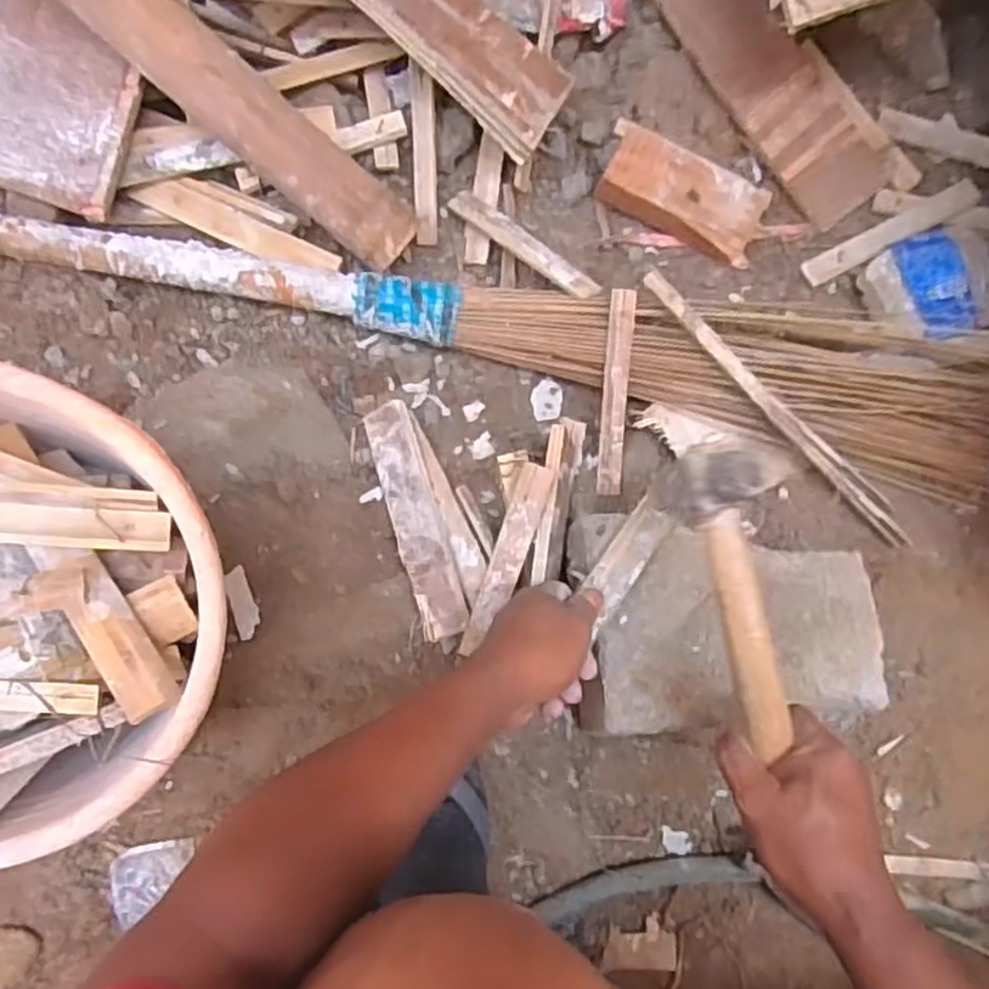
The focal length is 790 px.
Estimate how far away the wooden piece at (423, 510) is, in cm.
64.5
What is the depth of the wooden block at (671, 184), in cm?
69.4
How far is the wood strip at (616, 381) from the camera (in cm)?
65.3
